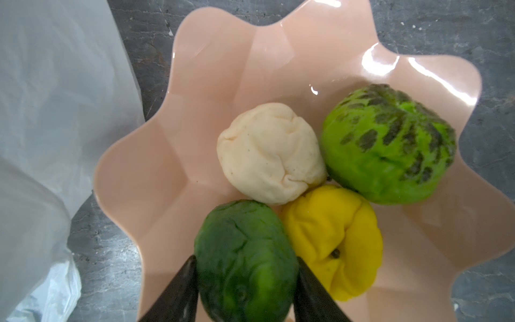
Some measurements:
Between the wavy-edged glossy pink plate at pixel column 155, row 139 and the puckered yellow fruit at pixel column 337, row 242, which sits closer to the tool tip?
The puckered yellow fruit.

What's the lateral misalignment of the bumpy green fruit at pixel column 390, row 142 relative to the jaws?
80 millimeters right.

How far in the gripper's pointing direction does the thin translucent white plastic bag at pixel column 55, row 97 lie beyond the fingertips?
105 millimeters.

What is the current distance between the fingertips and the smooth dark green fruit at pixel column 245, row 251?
23 millimeters.

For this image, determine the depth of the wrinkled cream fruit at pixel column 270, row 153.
104 millimeters.

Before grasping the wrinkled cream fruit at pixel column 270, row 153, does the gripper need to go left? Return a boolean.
False

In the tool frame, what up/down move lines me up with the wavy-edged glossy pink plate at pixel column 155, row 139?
48 millimeters up.

